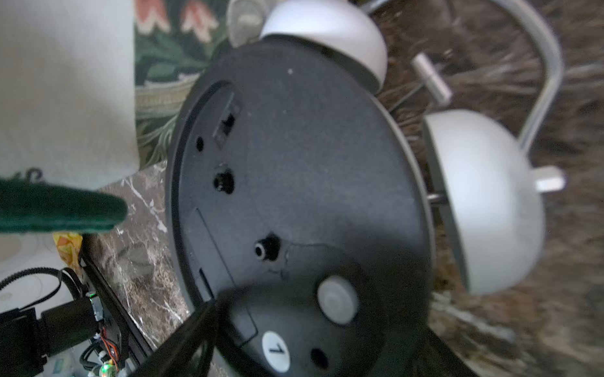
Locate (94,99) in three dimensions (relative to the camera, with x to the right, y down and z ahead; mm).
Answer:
(-80, -32, 84)

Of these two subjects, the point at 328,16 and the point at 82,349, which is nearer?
the point at 328,16

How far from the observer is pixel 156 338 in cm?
26.8

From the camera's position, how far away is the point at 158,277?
250 millimetres

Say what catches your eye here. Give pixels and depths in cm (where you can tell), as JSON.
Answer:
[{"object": "alarm clock", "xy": [295, 180]}, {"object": "dark green strap", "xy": [53, 210], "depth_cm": 7.2}, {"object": "thin metal hoop", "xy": [548, 79]}]

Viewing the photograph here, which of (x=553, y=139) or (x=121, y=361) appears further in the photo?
(x=121, y=361)

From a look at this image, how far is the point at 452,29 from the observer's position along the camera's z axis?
3.32 inches

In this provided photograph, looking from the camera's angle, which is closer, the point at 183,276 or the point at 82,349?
the point at 183,276

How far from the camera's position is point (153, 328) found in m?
0.269

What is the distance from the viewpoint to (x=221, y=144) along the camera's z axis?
0.272 ft

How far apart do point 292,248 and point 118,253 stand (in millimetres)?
375

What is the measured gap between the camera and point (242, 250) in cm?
8.2

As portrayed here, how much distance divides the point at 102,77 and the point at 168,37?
0.029 m

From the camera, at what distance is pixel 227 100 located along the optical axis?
3.09 inches

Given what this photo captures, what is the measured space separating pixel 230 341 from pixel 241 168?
0.068 meters

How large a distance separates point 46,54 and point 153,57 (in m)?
0.029

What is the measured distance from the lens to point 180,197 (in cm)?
10.2

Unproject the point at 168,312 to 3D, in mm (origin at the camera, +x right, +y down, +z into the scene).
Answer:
(-149, 129, 242)
